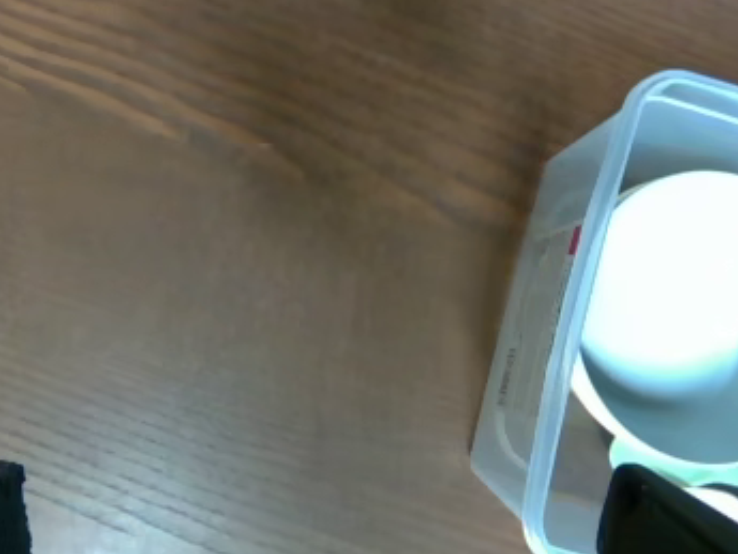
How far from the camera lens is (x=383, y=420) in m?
0.33

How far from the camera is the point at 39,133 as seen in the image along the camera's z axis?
30.9 cm

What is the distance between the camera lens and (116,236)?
0.31 meters

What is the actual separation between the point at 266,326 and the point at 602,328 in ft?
0.51

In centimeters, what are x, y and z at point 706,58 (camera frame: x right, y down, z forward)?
(17.4, -11.4, 37.2)

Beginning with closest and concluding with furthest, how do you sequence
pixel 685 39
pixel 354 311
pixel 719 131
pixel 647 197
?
pixel 719 131, pixel 647 197, pixel 354 311, pixel 685 39

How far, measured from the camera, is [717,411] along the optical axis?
12.62 inches

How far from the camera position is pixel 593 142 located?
0.935 feet

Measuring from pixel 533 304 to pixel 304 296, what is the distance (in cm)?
10.3

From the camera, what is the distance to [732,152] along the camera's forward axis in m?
0.30

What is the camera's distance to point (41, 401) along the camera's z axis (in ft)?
1.00

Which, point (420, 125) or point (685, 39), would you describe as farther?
point (685, 39)

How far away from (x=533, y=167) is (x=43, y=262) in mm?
240

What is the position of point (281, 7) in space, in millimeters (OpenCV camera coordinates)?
(-43, -132, 332)

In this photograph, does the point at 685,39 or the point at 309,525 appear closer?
the point at 309,525

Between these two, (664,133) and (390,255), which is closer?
(664,133)

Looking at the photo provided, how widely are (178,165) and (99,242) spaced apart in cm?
5.1

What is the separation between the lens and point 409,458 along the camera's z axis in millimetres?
334

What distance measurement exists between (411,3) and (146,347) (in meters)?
0.21

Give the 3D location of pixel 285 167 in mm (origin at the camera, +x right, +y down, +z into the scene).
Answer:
(-41, -52, 329)

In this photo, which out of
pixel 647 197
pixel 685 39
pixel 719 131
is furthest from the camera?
pixel 685 39

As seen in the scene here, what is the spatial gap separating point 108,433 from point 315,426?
0.10 m

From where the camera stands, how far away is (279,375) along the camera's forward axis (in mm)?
324
